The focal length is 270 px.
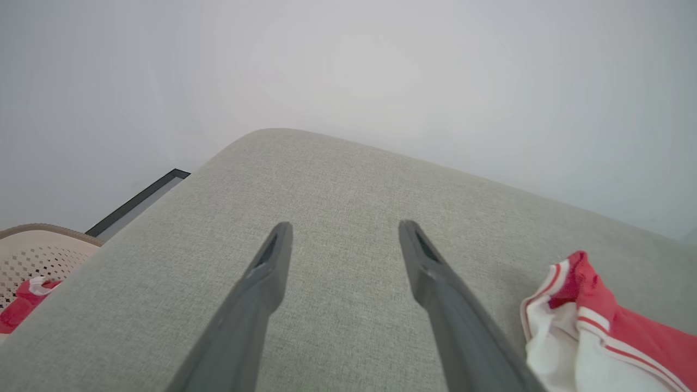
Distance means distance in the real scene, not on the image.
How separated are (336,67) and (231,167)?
33.9cm

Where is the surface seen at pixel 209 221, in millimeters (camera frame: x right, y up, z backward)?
(-142, -37, -280)

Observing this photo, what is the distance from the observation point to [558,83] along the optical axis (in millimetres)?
485

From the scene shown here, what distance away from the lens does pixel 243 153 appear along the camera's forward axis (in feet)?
1.33

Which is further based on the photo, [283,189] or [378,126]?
[378,126]

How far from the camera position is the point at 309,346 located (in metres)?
0.19

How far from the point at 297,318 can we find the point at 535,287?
232 millimetres

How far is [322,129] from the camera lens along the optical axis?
0.67 m

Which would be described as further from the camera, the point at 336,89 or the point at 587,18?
the point at 336,89

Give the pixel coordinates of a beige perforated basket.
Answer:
(37, 256)

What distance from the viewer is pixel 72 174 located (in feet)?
2.07

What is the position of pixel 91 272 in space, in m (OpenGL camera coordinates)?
(-0.221, -0.075, -0.223)

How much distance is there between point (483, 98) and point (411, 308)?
479mm

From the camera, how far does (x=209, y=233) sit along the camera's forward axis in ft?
0.87

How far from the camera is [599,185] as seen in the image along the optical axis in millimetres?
561

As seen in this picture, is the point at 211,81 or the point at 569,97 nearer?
the point at 569,97

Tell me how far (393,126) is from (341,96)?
13.7cm

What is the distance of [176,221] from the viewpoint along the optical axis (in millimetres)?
278
